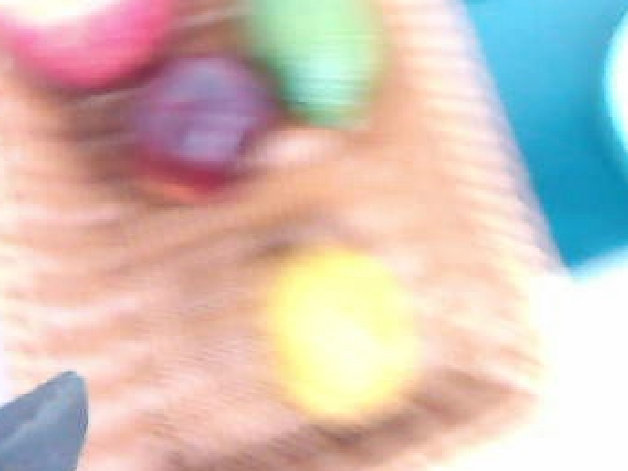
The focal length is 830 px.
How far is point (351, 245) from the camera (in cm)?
37.9
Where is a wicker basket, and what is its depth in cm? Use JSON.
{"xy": [130, 289], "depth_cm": 36.1}
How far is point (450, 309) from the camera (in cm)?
36.2
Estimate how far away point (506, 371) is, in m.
0.330
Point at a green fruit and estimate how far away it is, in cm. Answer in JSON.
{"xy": [313, 24], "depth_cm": 34.7}
